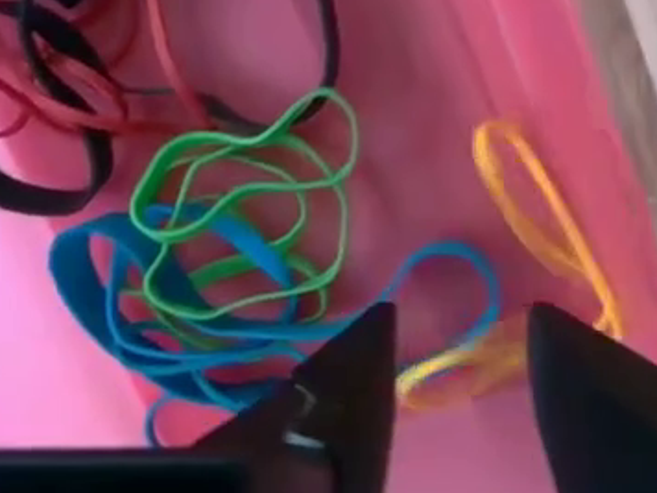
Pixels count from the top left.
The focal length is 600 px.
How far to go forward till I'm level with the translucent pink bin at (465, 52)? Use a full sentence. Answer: Projected onto the approach axis, the distance from the fingertips to the translucent pink bin at (465, 52) comes to 8.8 cm.
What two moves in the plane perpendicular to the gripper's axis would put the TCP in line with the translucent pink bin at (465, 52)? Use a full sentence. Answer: The in-plane displacement from the gripper axis to the translucent pink bin at (465, 52) amounts to 0.3 cm to the right and 4.5 cm up.
